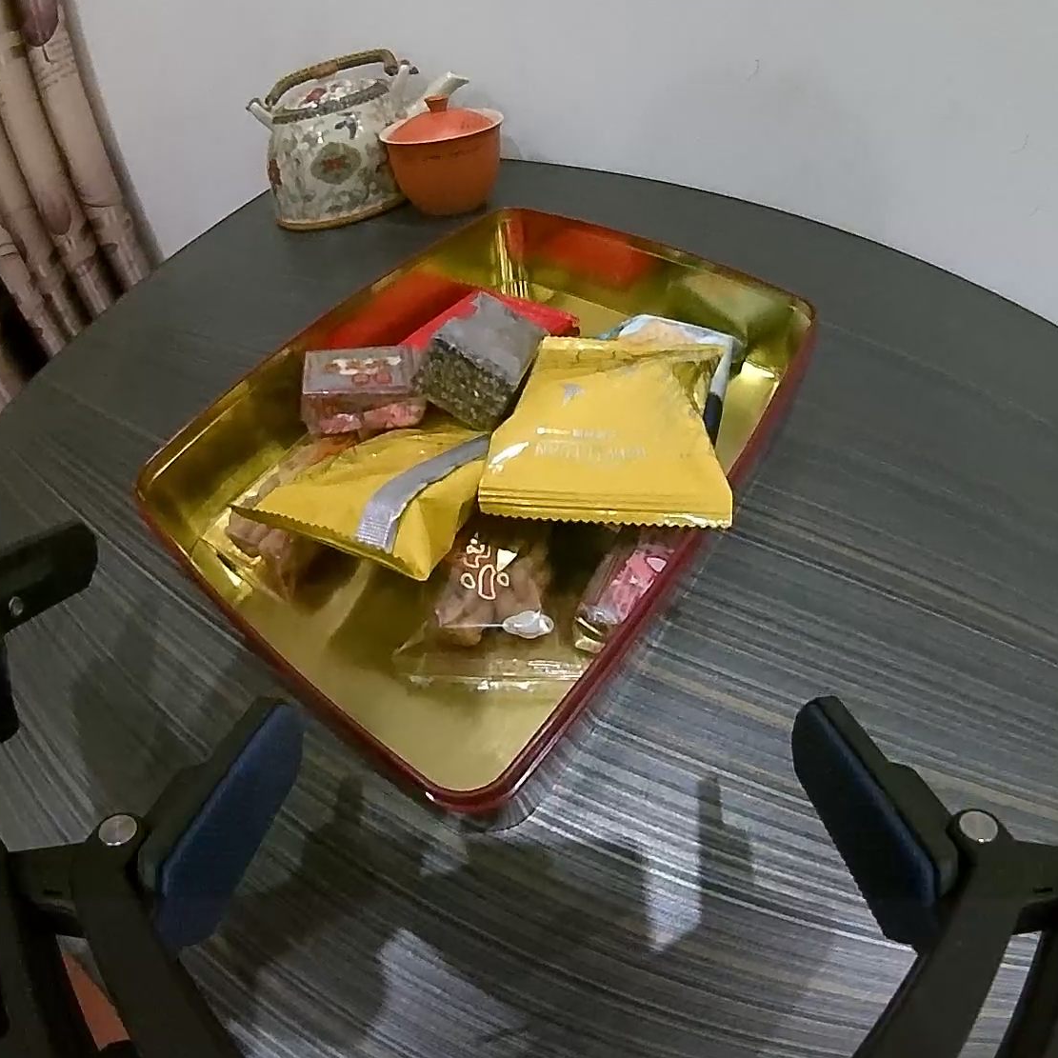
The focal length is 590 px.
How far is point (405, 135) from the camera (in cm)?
32.2
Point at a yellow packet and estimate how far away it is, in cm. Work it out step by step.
Position in the image: (605, 438)
Opposite edges: (497, 427), (708, 435)
Size in pixels = √((708 − 497)² + (435 − 427)²) = 211 px
True size ≈ 6.1 cm
Distance from the camera = focal length × true size / size in pixels = 590 × 6.1 / 211 = 17.1 cm
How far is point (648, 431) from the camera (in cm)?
16.4
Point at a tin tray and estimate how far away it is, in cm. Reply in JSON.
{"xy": [467, 748], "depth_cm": 16.6}
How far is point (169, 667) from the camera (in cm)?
18.4
